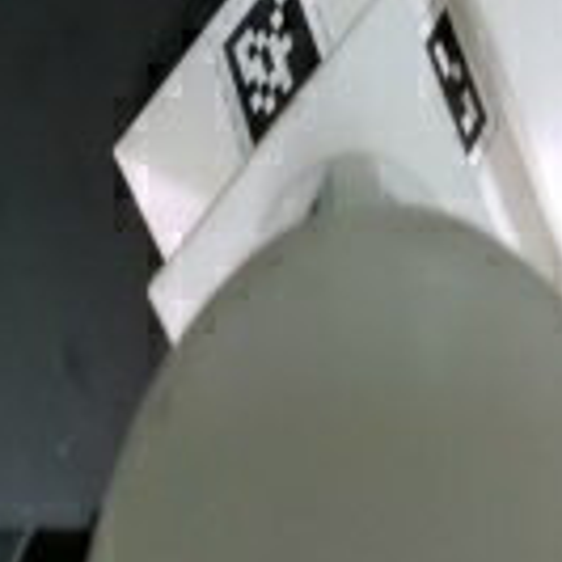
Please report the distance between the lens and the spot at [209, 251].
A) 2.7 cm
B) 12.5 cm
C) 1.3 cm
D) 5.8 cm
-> B)
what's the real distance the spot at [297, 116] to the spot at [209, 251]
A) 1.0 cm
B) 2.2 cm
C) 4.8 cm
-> B)
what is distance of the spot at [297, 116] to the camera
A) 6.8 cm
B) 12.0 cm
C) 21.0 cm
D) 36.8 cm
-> B)
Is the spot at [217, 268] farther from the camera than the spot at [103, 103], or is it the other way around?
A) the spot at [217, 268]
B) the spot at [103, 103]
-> B)
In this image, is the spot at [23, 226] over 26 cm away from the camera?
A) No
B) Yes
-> A)
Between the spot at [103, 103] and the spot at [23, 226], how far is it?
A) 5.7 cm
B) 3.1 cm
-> B)
